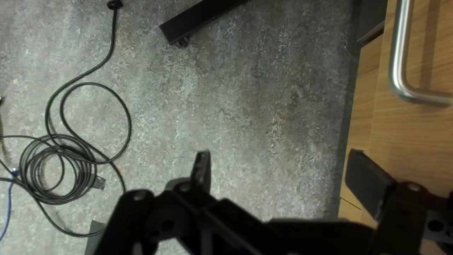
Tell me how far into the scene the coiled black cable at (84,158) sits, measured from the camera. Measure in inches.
The range from the camera to the coiled black cable at (84,158) is 35.8 in.
